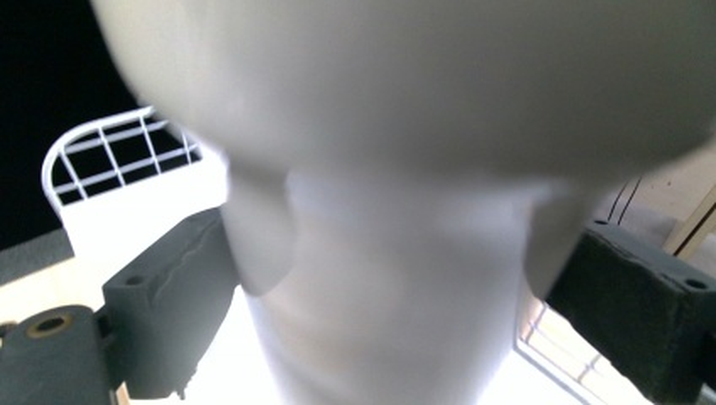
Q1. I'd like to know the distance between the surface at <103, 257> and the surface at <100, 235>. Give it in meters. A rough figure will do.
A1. 0.02 m

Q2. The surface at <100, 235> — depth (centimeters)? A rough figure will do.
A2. 22 cm

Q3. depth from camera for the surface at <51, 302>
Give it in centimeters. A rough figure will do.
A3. 43 cm

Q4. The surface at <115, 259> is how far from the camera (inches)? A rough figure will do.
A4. 8 in

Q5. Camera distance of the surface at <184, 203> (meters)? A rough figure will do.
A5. 0.25 m

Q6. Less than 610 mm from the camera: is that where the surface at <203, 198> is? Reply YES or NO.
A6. YES

